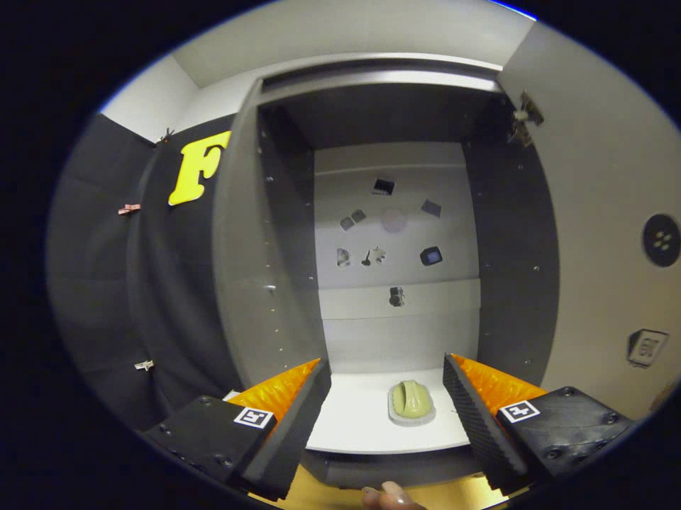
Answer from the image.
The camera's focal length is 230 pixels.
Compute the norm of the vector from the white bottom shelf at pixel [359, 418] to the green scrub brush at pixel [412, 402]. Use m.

Approx. 0.100 m.

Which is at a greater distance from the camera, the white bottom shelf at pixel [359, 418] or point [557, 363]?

The white bottom shelf at pixel [359, 418].

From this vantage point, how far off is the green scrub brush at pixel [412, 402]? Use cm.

Approx. 28.2 cm.

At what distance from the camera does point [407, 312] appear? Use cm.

Approx. 45.9 cm.

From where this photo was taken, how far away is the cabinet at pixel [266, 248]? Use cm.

Approx. 30.4 cm.

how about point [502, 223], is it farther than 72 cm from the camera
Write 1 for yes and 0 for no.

0

